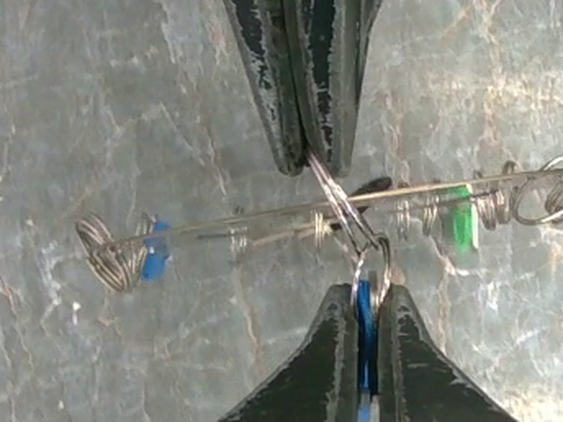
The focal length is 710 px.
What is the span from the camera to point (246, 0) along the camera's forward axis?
0.344 feet

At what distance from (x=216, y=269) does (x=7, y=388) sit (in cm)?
11.4

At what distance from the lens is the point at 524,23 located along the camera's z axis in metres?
0.33

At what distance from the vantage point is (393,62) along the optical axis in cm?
33.8

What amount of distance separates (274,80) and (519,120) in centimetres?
24.5

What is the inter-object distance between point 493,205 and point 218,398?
16.0 centimetres

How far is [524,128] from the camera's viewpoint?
32.8 cm

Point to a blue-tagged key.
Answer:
[362,357]

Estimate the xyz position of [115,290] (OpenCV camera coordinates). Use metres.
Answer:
(-0.077, 0.038, 0.351)

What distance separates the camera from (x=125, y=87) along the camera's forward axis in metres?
0.35

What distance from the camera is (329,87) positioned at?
11.2cm

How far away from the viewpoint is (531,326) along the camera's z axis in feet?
1.06

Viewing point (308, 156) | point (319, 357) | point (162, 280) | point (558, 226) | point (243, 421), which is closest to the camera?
point (243, 421)

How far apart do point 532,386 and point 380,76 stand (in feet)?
0.54

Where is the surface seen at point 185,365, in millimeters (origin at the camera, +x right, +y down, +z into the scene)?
(-44, 73, 345)

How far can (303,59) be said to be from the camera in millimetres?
108

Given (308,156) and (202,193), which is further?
(202,193)

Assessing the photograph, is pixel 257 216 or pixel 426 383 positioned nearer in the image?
pixel 426 383
